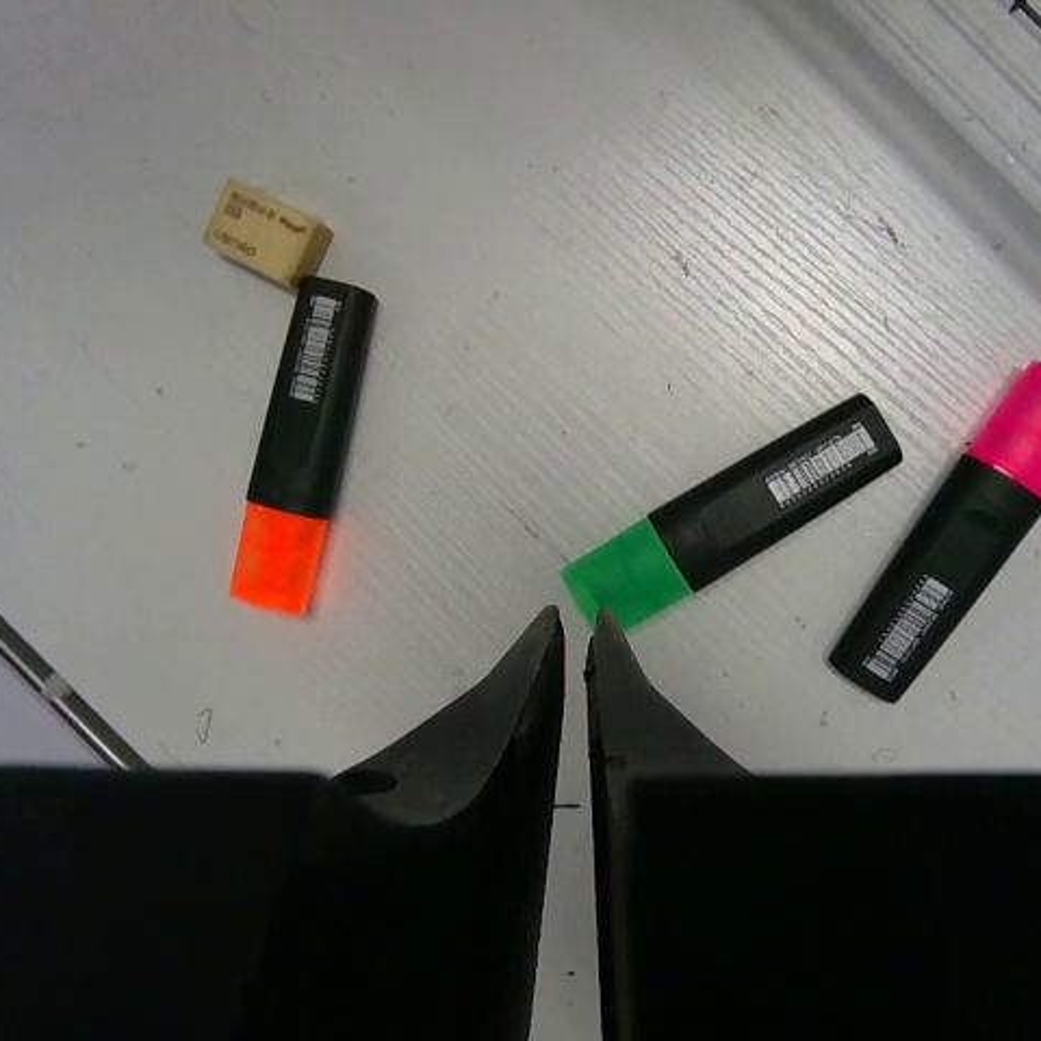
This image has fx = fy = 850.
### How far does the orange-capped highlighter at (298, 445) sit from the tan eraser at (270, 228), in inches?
The distance is about 2.7 in.

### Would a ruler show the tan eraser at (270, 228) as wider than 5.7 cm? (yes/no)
no

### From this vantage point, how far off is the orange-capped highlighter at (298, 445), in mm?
Roughly 262 mm from the viewpoint.

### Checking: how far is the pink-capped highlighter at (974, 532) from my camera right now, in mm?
Its depth is about 241 mm.

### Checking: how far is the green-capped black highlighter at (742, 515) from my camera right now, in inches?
That's 9.8 in.

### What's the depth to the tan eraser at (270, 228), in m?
Approximately 0.260 m.

